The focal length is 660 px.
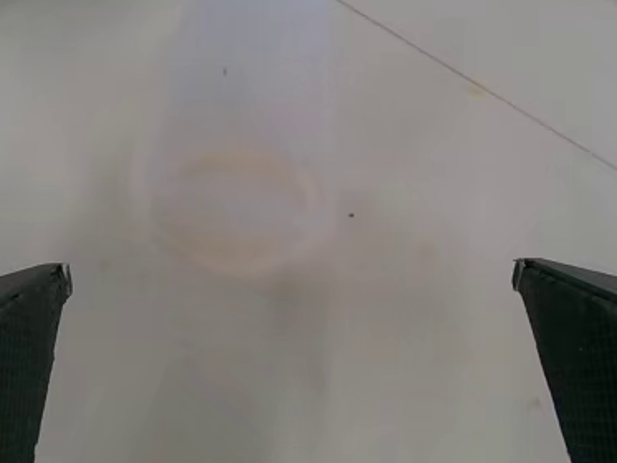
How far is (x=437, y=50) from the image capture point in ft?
1.46

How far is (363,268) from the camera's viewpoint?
0.28 m

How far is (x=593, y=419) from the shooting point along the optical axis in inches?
3.26

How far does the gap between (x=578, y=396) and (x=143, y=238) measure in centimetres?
20.6

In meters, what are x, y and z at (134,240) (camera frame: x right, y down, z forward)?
(-0.071, 0.004, 0.262)

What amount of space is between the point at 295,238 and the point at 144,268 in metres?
0.07

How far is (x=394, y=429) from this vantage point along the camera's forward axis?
0.22 m

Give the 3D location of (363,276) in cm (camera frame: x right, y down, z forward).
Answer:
(2.2, 1.9, 27.1)

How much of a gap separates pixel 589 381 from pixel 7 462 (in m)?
0.07

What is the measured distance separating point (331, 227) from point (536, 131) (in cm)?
16.9

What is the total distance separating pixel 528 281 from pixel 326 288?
161 millimetres

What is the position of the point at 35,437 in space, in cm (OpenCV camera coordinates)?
(-3.6, 2.7, 8.4)

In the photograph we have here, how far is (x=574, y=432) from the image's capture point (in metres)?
0.09

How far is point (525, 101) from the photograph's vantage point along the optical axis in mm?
414

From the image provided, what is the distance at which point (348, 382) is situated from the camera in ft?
0.76

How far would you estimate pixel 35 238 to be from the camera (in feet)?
0.83

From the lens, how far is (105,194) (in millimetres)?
279

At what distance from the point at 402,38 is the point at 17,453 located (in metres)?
0.41
